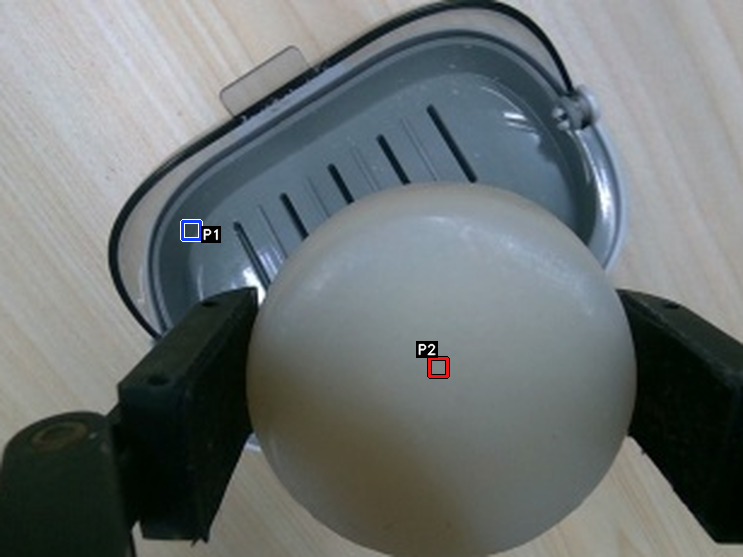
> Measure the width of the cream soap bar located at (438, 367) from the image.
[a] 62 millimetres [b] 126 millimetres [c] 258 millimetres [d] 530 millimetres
a
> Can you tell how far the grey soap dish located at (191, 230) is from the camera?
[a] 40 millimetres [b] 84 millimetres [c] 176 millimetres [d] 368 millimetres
c
